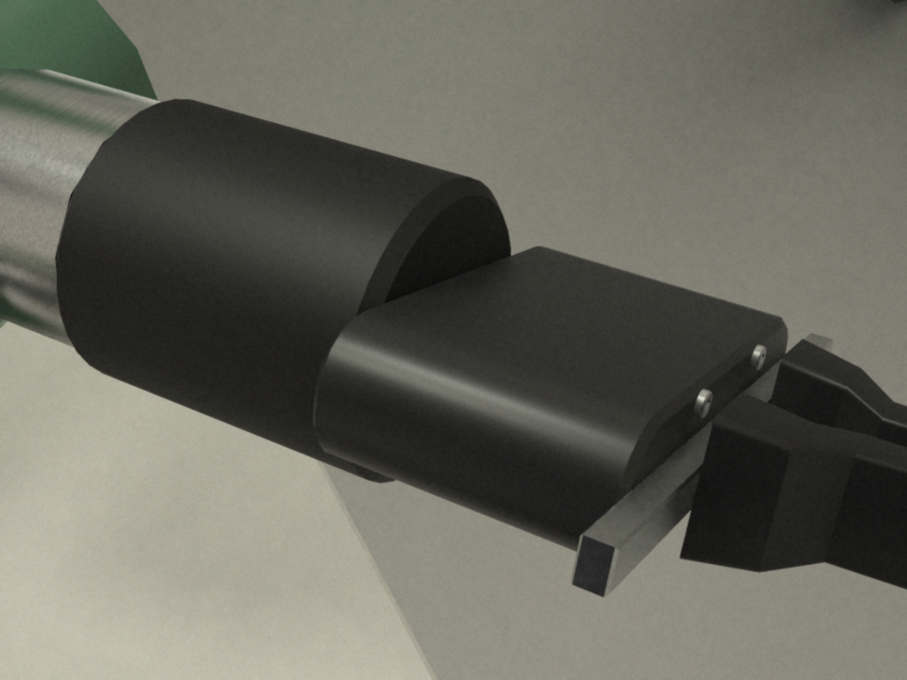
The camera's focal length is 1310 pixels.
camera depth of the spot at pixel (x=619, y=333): 24.4 cm
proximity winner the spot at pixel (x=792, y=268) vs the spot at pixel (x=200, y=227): the spot at pixel (x=200, y=227)
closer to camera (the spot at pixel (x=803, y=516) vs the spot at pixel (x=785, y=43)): the spot at pixel (x=803, y=516)
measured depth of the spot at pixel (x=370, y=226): 24.5 cm
